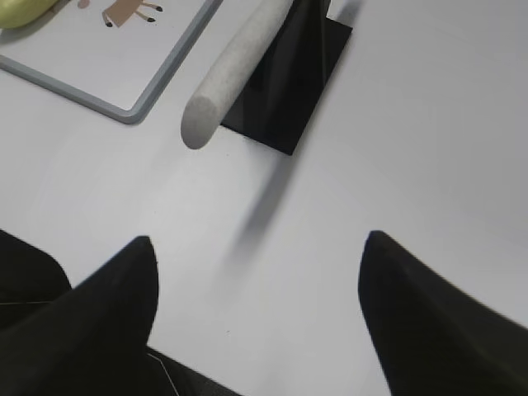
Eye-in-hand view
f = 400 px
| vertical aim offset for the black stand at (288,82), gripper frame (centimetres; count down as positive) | -0.9 |
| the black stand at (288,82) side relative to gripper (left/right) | right |
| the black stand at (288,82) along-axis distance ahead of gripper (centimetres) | 24.6 |
